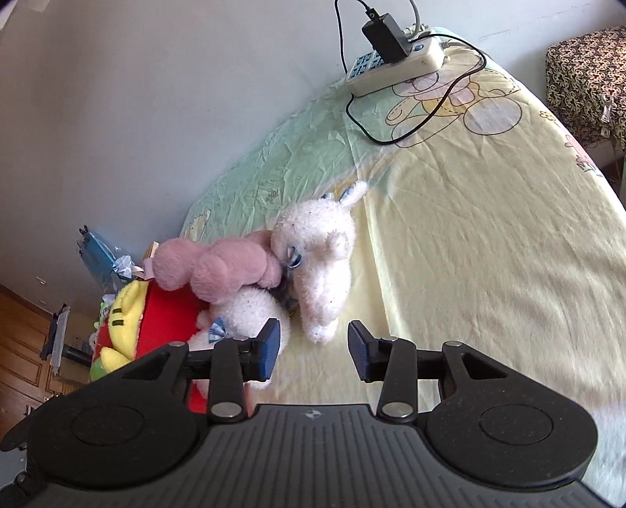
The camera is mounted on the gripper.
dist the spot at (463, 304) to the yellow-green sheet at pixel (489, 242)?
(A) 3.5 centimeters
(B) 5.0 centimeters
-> B
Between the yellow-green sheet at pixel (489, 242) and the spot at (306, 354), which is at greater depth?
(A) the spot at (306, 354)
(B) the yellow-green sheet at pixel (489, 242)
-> A
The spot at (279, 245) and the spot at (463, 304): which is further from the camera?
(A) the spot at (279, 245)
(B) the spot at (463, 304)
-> A
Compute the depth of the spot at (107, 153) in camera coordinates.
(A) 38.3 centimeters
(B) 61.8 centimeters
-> B
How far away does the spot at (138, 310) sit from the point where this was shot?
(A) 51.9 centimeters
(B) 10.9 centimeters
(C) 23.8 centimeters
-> C
